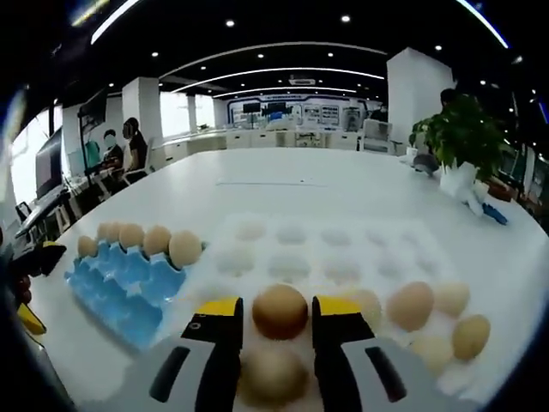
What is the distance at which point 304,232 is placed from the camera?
0.715ft

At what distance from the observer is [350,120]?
282.7 cm

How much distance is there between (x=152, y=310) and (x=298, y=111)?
696.2cm

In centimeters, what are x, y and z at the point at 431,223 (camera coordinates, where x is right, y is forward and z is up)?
(31.0, 26.8, -2.1)

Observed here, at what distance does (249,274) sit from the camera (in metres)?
0.16

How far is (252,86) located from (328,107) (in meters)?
2.89

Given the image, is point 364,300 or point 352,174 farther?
point 352,174

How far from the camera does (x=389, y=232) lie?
20.8cm

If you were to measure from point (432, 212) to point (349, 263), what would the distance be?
1.069ft

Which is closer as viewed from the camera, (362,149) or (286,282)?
(286,282)

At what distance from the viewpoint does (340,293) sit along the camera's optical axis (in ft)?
0.44

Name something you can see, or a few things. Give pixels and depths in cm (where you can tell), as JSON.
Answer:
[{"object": "blue egg tray", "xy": [120, 280]}, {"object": "white egg tray", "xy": [326, 249], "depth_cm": 18.8}, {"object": "potted plant", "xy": [463, 137]}, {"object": "brown egg", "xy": [280, 311], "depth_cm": 9.8}]

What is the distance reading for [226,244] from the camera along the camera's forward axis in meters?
0.20

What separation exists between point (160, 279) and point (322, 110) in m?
7.02

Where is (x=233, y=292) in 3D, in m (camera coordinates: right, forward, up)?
(-0.036, 0.139, -0.066)

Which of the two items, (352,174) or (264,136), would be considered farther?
(264,136)

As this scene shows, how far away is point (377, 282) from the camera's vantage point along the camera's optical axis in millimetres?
139

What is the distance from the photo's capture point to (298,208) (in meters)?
0.34
